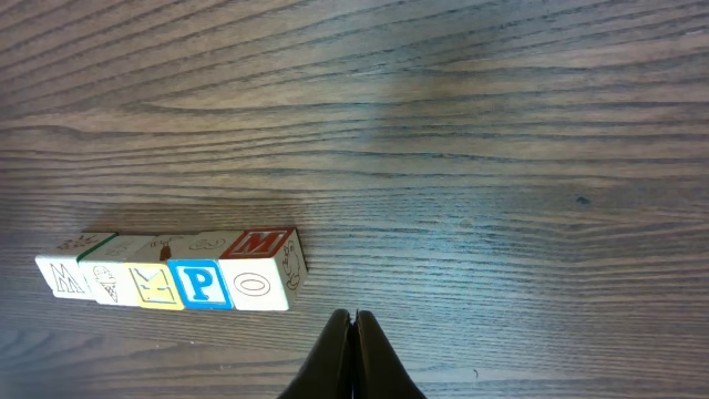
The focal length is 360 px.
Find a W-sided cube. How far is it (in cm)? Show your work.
Location: (58, 262)
Edges: (75, 236), (75, 298)
Span in the image = 298 - 236 = 62 px
Physical span: about 3.6 cm
Depth = focal length * physical span / span in the image = 360 * 3.6 / 62 = 20.9 cm
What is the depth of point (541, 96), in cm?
13.9
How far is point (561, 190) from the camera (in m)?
0.152
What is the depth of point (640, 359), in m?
0.176
